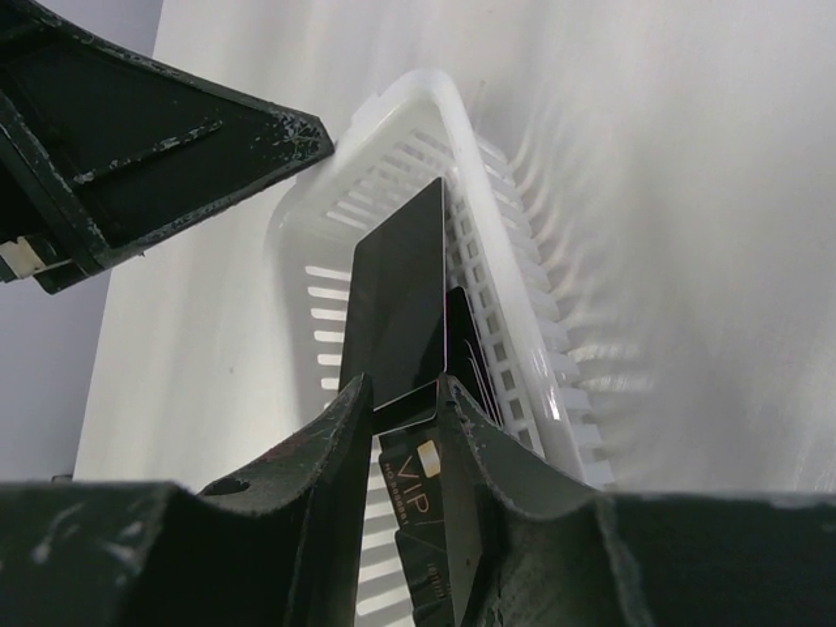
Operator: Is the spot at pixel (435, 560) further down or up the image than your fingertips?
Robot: down
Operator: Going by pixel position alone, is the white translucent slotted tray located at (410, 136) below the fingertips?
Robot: no
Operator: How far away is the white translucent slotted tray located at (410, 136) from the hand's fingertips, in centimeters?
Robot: roughly 8.2 cm
